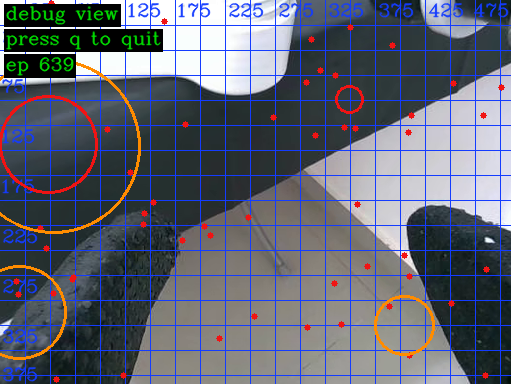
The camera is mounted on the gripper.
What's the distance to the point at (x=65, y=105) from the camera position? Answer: 235mm.
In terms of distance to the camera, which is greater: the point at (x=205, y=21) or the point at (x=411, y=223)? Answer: The point at (x=205, y=21).
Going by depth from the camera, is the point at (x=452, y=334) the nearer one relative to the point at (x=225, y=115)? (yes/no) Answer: Yes.
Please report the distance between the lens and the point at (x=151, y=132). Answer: 259mm.
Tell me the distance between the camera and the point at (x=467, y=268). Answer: 74mm.
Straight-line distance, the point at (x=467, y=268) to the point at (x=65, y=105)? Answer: 232mm.
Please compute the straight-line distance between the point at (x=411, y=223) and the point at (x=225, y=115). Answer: 205mm.
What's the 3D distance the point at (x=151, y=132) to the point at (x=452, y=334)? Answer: 220mm.
